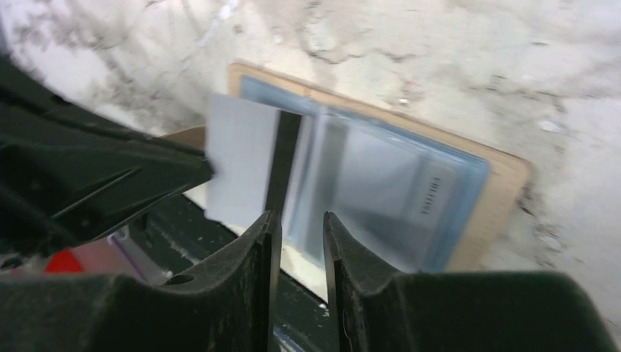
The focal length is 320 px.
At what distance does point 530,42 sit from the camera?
0.342 feet

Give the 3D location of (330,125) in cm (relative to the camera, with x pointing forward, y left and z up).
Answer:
(15.6, -0.9, 2.6)

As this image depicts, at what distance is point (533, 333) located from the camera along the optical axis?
30 millimetres

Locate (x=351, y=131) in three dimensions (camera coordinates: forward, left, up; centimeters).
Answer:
(15.3, -1.9, 2.2)

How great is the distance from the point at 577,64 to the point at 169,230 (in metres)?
0.328

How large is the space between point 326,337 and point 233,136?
0.156m

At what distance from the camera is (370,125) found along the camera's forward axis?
0.486 ft

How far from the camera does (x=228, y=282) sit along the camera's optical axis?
6.8cm

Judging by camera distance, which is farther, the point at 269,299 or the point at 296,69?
the point at 296,69

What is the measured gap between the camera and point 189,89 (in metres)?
0.224

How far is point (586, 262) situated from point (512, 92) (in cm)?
6.8

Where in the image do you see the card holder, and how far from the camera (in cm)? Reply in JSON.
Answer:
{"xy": [381, 177], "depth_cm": 15.2}

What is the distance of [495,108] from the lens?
0.116 meters

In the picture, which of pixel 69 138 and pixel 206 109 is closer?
pixel 69 138

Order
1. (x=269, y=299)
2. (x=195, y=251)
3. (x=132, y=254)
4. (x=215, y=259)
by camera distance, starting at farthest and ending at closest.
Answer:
(x=132, y=254) → (x=195, y=251) → (x=269, y=299) → (x=215, y=259)

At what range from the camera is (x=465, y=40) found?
11.5 centimetres

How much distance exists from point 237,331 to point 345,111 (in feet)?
0.366

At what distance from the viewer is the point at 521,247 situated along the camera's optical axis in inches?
5.00
